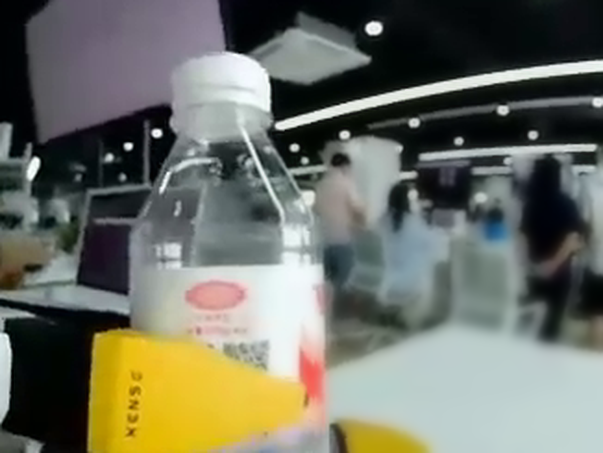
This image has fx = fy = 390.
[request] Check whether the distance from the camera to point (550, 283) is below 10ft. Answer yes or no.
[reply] yes
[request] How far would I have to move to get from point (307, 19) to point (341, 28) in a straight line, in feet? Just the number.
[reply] 1.3
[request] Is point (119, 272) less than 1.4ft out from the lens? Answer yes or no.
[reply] no
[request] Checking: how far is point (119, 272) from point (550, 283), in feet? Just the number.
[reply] 7.7
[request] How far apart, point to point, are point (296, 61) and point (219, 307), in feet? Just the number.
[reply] 11.4
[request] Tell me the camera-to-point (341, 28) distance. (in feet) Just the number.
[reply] 10.1
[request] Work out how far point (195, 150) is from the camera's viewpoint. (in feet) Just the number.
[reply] 0.3
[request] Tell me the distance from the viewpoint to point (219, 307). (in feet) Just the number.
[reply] 0.3
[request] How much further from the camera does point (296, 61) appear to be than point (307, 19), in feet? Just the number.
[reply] 1.4
